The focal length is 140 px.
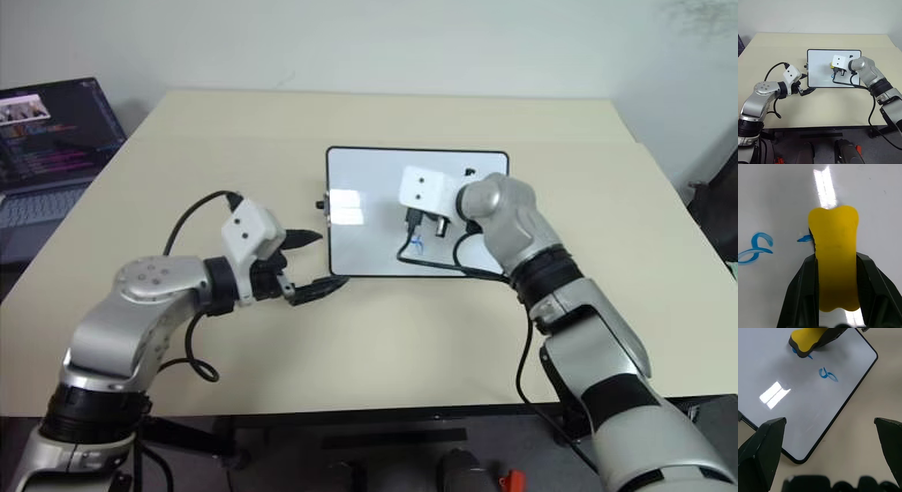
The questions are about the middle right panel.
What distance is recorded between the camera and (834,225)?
0.086m

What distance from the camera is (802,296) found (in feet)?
0.199

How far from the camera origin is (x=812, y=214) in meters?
0.088

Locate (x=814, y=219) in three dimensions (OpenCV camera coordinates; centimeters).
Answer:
(-0.3, -1.7, 8.7)

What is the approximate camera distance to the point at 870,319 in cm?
6.7

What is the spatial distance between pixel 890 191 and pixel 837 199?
0.151 ft

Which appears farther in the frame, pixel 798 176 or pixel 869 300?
pixel 798 176

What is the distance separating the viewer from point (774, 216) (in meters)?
0.106

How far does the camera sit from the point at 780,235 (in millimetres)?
107

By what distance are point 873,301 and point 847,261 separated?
1.10 inches

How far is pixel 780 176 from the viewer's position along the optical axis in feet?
0.343

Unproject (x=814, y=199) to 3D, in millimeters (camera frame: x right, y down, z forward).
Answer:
(-5, -37, 108)

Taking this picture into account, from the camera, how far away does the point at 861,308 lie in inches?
3.08

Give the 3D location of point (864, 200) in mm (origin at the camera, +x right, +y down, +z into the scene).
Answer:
(37, -38, 111)

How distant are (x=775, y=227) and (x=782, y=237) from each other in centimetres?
1.0

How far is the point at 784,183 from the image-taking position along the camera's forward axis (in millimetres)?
105

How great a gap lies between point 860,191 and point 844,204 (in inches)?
0.67

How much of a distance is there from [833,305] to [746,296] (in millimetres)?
70

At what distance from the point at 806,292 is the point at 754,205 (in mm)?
81

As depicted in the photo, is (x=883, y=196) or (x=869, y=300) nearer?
(x=869, y=300)

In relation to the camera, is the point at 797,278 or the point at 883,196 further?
the point at 883,196
